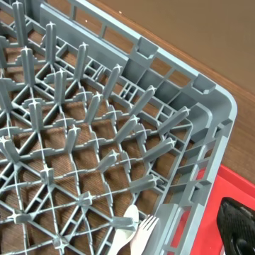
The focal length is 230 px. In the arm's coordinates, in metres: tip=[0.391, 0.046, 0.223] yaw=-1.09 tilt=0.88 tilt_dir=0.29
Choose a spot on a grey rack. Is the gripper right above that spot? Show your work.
Grey rack: at (192, 120)
Where the gripper would land: (67, 220)
Offset right in the image ≈ 0.188 m
Offset up in the image ≈ 0.151 m
Image right, in the arm's axes = (cos(yaw), sin(yaw)) = (cos(-1.09), sin(-1.09)) = (0.462, -0.887)
Image up, in the arm's axes = (-sin(yaw), cos(yaw)) = (0.887, 0.462)
Move = offset right * image right + offset up * image up = 0.188 * (0.462, -0.887) + 0.151 * (0.887, 0.462) = (0.221, -0.097) m
New position = tip + move = (0.391, 0.046) + (0.221, -0.097) = (0.612, -0.051) m
Length of the move = sqrt(0.221^2 + (-0.097)^2) = 0.241 m
Lined up (within 0.02 m)? 0.241 >= 0.02, so no
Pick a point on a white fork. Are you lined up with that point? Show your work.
White fork: at (142, 228)
Where the gripper would land: (67, 220)
Offset right in the image ≈ 0.097 m
Offset up in the image ≈ -0.009 m
Image right, in the arm's axes = (cos(yaw), sin(yaw)) = (cos(-1.09), sin(-1.09)) = (0.462, -0.887)
Image up, in the arm's axes = (-sin(yaw), cos(yaw)) = (0.887, 0.462)
Move = offset right * image right + offset up * image up = 0.097 * (0.462, -0.887) + (-0.009) * (0.887, 0.462) = (0.037, -0.090) m
New position = tip + move = (0.391, 0.046) + (0.037, -0.090) = (0.428, -0.044) m
Length of the move = sqrt(0.037^2 + (-0.090)^2) = 0.097 m
Lined up (within 0.02 m)? 0.097 >= 0.02, so no
